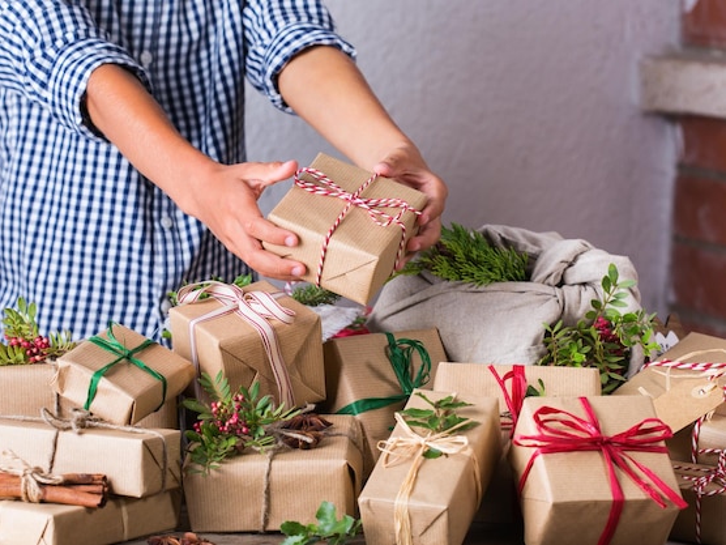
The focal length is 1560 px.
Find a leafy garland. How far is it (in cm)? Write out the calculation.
Pixel: (469, 259)
Opposite edges: (409, 262), (526, 264)
Size in the image = sqrt((526 - 409)^2 + (264 - 262)^2) = 117 px
Actual size: about 14.4 cm
Depth = focal length * actual size / size in the image = 1560 * 14.4 / 117 = 192.0 cm
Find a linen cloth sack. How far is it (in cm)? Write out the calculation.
Pixel: (505, 303)
Opposite edges: (367, 324), (636, 275)
Size in the image = sqrt((636 - 367)^2 + (324 - 275)^2) = 273 px
Actual size: about 32.5 cm
Depth = focal length * actual size / size in the image = 1560 * 32.5 / 273 = 185.7 cm
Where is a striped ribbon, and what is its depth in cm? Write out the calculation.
Pixel: (357, 201)
Opposite edges: (295, 184), (406, 229)
Size in the image = sqrt((406 - 295)^2 + (229 - 184)^2) = 120 px
Actual size: about 13.2 cm
Depth = focal length * actual size / size in the image = 1560 * 13.2 / 120 = 171.6 cm
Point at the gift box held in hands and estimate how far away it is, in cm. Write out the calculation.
Pixel: (346, 226)
Opposite edges: (284, 196), (402, 252)
Size in the image = sqrt((402 - 284)^2 + (252 - 196)^2) = 131 px
Actual size: about 14.4 cm
Depth = focal length * actual size / size in the image = 1560 * 14.4 / 131 = 171.5 cm
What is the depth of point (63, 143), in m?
2.167
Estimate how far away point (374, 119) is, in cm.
202.6
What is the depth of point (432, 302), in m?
1.885
